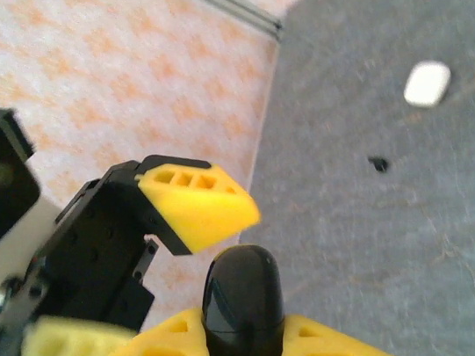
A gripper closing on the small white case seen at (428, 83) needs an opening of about 45 mm.
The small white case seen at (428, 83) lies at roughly 369 mm from the camera.
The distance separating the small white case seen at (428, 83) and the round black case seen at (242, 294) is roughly 379 mm.
